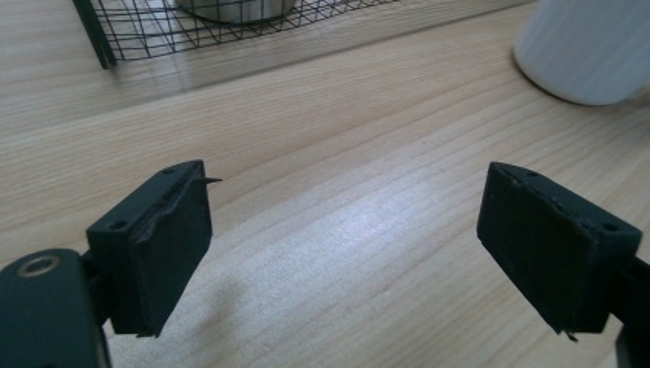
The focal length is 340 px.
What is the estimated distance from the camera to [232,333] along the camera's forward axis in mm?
117

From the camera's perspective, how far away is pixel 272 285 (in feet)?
0.422

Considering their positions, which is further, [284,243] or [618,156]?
[618,156]

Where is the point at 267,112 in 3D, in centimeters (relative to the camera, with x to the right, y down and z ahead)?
(-3.0, -3.8, 17.8)

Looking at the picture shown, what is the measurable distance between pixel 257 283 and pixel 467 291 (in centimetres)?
8.5

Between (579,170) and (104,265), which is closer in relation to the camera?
(104,265)

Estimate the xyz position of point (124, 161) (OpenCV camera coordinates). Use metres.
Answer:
(-0.090, -0.010, 0.149)

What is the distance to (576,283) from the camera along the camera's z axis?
0.068 meters

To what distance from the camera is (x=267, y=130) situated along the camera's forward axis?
171mm

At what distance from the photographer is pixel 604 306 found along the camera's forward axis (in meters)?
0.068

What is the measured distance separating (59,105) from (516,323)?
228 mm

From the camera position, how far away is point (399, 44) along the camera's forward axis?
23.1cm

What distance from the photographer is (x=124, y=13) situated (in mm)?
199

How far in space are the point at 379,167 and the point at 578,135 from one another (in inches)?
5.32

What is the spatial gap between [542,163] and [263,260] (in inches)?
6.34

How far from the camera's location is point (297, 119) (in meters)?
0.178

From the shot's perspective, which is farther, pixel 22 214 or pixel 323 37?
pixel 323 37

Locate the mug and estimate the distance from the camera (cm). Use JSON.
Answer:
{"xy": [592, 45], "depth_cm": 19.1}
